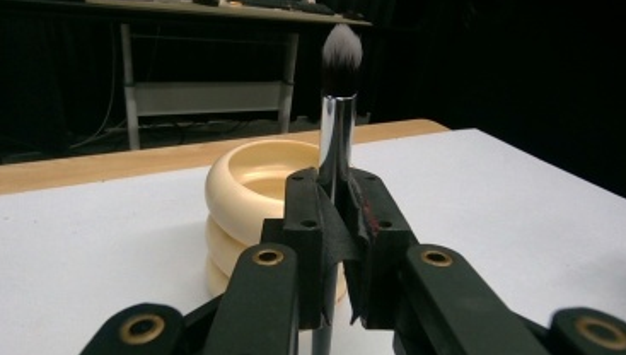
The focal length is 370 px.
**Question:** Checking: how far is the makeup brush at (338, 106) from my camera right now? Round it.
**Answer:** ~9 centimeters

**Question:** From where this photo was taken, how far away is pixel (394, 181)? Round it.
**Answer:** ~45 centimeters

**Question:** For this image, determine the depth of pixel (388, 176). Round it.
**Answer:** ~46 centimeters

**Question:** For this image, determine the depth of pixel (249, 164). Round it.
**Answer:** ~26 centimeters

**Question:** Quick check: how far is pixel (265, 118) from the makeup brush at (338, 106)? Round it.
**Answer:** ~225 centimeters

